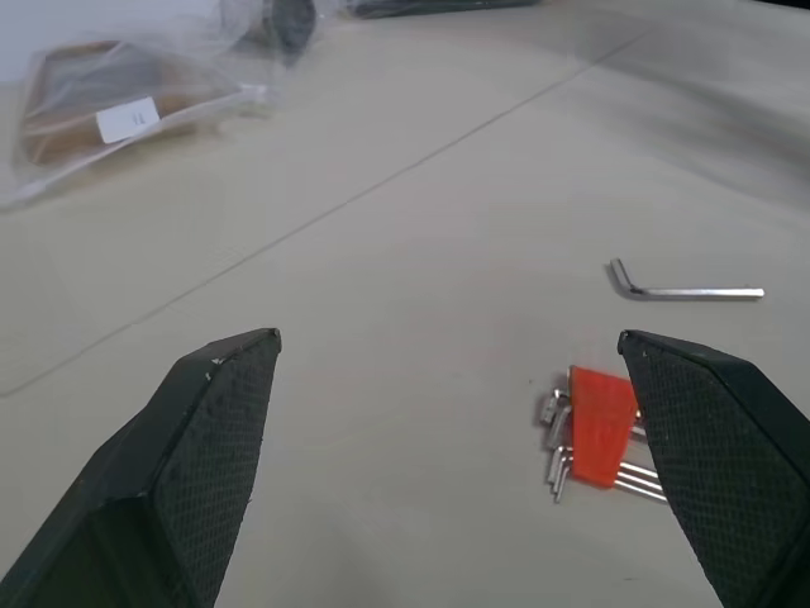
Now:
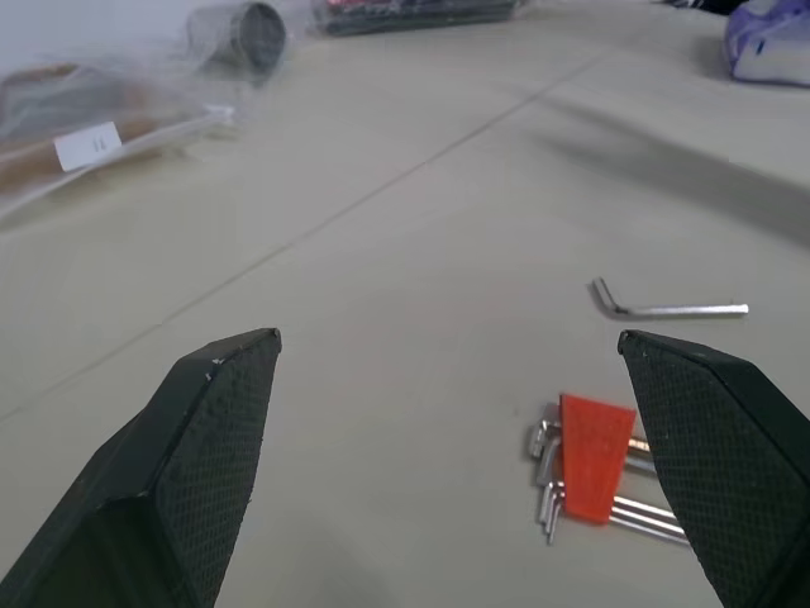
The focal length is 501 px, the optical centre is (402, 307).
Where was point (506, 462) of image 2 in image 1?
[518, 427]
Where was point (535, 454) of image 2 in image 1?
[547, 420]
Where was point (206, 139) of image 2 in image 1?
[238, 117]
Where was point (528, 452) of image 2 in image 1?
[540, 419]
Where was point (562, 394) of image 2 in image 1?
[573, 367]
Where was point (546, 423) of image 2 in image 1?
[558, 392]
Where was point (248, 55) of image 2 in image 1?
[279, 34]
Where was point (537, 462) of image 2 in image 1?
[548, 428]
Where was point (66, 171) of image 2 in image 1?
[107, 144]
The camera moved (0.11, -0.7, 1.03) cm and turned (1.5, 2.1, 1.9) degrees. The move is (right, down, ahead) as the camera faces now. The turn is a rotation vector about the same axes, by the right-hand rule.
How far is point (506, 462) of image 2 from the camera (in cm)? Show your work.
Same point in image 1: (518, 427)
Lens distortion: small
With the camera's turn undone = (518, 427) rotated by (-1.5, -2.1, -1.9) degrees = (504, 436)
Shift in y = 436 - 462 = -26 px
Pixels from centre = 436 - 307 = 129 px
Depth = (focal length * move down - pixels from centre * move ahead) / shift = (501 * (-0.7) - 129 * 1.03) / (-26) = (-350.7 - 132.87) / (-26) = -483.57 / (-26) = 18.6 cm
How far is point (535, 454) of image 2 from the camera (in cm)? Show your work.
Same point in image 1: (547, 420)
Lens distortion: small
With the camera's turn undone = (547, 420) rotated by (-1.5, -2.1, -1.9) degrees = (532, 428)
Shift in y = 428 - 454 = -26 px
Pixels from centre = 428 - 307 = 121 px
Depth = (focal length * move down - pixels from centre * move ahead) / shift = (501 * (-0.7) - 121 * 1.03) / (-26) = (-350.7 - 124.63) / (-26) = -475.33 / (-26) = 18.3 cm
